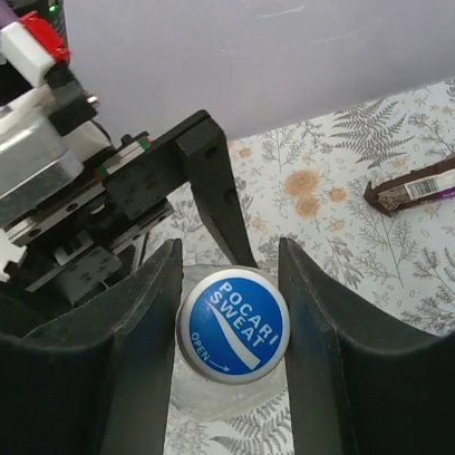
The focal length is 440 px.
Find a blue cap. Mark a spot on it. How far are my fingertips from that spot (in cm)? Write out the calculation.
Where the fingertips would meet: pixel (231, 248), depth: about 14.9 cm
Blue cap: pixel (233, 318), depth: about 10.9 cm
Forward = object depth - fingertip depth = 10.9 - 14.9 = -4.0 cm
Right of the fingertips: about 0.1 cm
Down from the fingertips: about 1.2 cm
Straight-line distance = sqrt(forward^2 + right^2 + down^2) = sqrt((-4.0)^2 + 0.1^2 + 1.2^2) = 4.2 cm
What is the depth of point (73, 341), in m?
0.07
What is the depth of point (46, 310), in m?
0.21
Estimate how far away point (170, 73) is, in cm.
64.5
